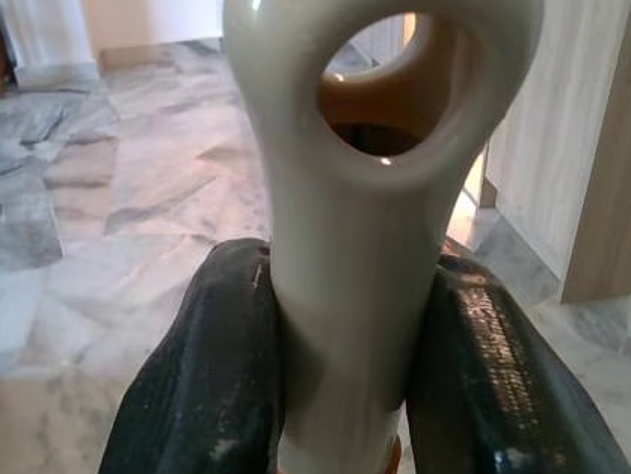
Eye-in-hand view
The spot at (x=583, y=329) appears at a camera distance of 1.17m.
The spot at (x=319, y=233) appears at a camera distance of 0.07m.
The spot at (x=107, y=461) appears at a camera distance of 0.06m.
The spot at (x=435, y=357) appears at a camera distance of 0.08m.
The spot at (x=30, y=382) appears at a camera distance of 1.10m.
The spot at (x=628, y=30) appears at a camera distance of 0.93m.
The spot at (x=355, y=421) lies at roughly 0.09m from the camera.
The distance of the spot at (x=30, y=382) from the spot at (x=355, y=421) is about 1.17m.
